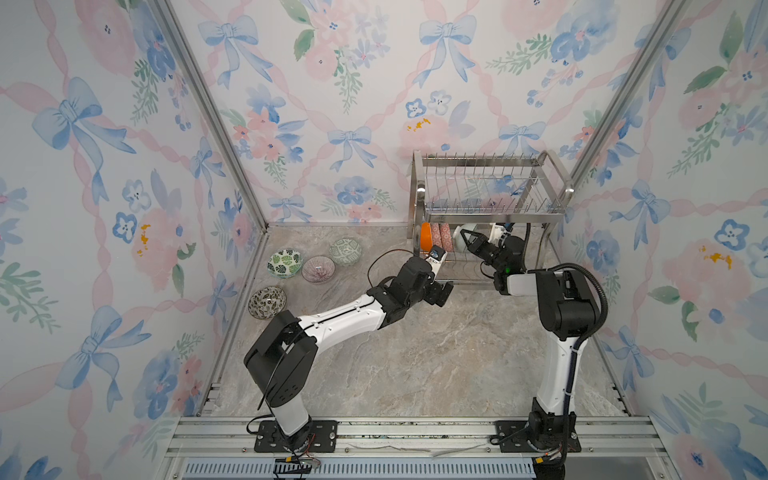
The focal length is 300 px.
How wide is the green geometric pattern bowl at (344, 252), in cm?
11.4
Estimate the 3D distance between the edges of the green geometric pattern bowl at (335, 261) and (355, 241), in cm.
10.8
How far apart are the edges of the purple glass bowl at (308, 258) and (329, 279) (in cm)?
10.5
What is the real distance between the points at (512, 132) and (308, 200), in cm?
76.8
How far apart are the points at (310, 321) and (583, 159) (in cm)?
103.7
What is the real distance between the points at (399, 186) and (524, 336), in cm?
67.3
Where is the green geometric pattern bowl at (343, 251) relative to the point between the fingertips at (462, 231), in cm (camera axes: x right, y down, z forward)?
-41.9, 6.9, 11.0
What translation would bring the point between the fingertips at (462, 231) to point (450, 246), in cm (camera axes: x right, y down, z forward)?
-3.4, 5.2, 3.2
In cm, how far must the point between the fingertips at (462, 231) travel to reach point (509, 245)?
20.4
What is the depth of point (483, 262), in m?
0.943
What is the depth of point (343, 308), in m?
0.561
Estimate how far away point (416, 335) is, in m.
0.931
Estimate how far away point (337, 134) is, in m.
0.978
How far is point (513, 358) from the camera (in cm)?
88.7
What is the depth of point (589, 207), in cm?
103.4
